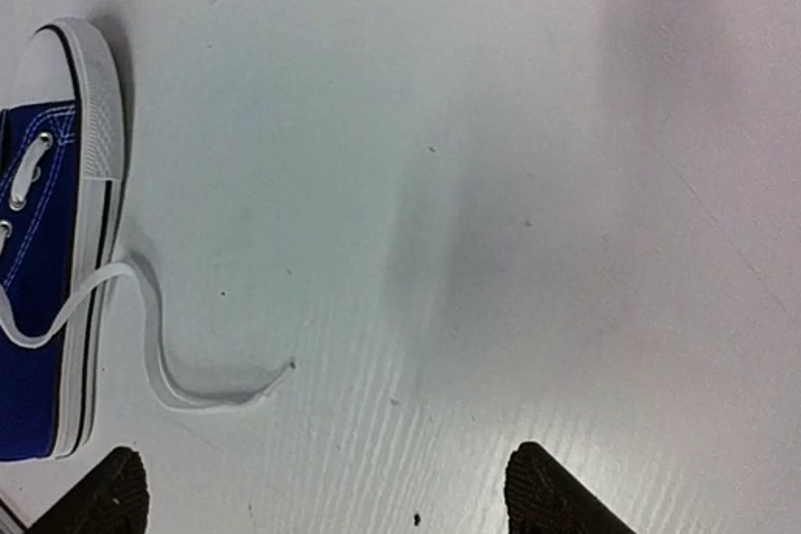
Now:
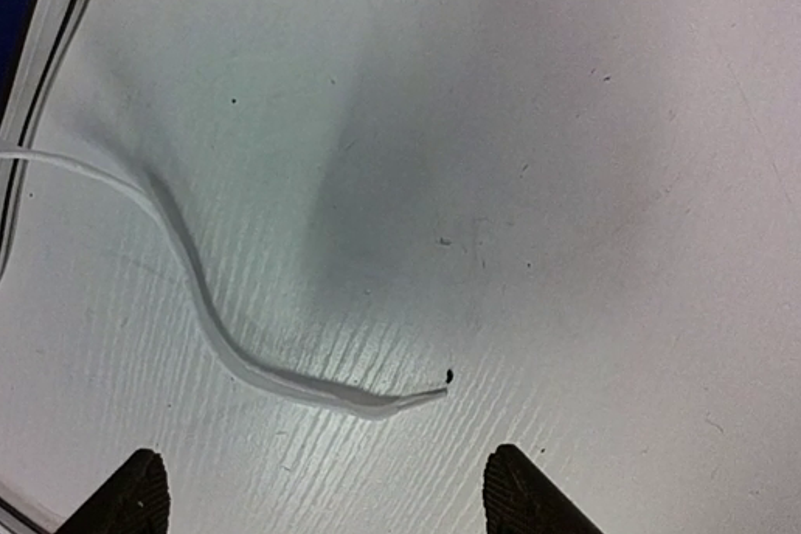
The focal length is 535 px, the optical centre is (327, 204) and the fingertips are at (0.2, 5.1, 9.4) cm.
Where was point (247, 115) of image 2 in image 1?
[233, 304]
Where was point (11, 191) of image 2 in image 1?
[87, 368]
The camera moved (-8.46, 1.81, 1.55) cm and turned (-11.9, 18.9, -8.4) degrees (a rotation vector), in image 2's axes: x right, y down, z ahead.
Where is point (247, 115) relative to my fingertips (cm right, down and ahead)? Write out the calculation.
In image 1: (233, 304)
Lens distortion: small
Corrected for the turn = (233, 304) rotated by (11.9, -18.9, 8.4) degrees = (28, 166)
Shift in x = 28 - 247 = -219 px
Pixels from centre = 28 - 327 = -299 px
Depth = (focal length · move right - pixels from centre · move ahead) / shift = (535 · (-8.46) - (-299) · 1.55) / (-219) = (-4526.1 - (-463.45)) / (-219) = -4062.65 / (-219) = 18.6 cm
Right of the camera = (x - centre x) · depth / focal length = (247 - 327) · 18.6 / 535 = -2.8 cm
Down from the camera = (y - centre y) · depth / focal length = (115 - 204) · 18.6 / 535 = -3.1 cm
From the fingertips = (right, down, depth) - fingertips = (-2.8, -3.1, 18.6) - (0.2, 5.1, 9.4) = (-3.0, -8.2, 9.2) cm
Between the fingers? no
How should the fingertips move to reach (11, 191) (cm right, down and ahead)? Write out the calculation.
In image 1: (87, 368)
Lens distortion: significant, but it mostly cancels in the depth
Corrected for the turn = (87, 368) rotated by (11.9, -18.9, 8.4) degrees = (-176, 218)
Shift in x = -176 - 11 = -187 px
Pixels from centre = -176 - 327 = -503 px
Depth = (focal length · move right - pixels from centre · move ahead) / shift = (535 · (-8.46) - (-503) · 1.55) / (-187) = (-4526.1 - (-779.65)) / (-187) = -3746.45 / (-187) = 20.0 cm
Right of the camera ≈ -13.3 cm
Down from the camera ≈ -0.6 cm
From the fingertips = (right, down, depth) - fingertips = (-13.3, -0.6, 20.0) - (0.2, 5.1, 9.4) = (-13.5, -5.7, 10.6) cm
Between the fingers? no
